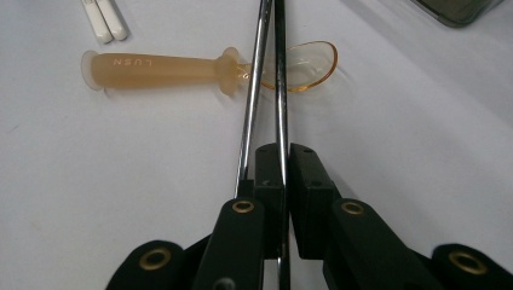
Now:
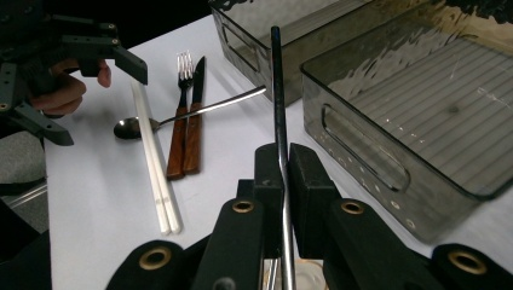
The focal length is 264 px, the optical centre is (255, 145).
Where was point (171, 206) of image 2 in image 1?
[108, 6]
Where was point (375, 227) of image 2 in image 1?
on the gripper
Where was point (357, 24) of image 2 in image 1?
out of view
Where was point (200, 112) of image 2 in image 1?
out of view
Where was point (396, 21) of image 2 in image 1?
out of view
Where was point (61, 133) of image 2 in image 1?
moved
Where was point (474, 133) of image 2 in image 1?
out of view
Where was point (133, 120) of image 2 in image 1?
out of view
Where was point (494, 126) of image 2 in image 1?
out of view
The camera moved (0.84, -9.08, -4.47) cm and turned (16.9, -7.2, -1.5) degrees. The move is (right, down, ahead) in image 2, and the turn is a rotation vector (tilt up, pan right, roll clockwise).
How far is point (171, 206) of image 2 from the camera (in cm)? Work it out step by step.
In image 1: (108, 6)
Lens distortion: small
Corrected for the turn = (108, 6) rotated by (-16.9, 7.2, 1.5) degrees = (163, 96)
Shift in y = 96 - 206 = -110 px
Pixels from centre = 96 - 145 = -49 px
Depth = (focal length * move down - pixels from centre * move ahead) / shift = (264 * (-9.08) - (-49) * (-4.47)) / (-110) = (-2397.12 - 219.03) / (-110) = -2616.15 / (-110) = 23.8 cm
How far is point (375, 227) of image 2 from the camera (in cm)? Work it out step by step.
In image 1: it moves with the camera, so can't triangulate
Depth ≈ 6.0 cm
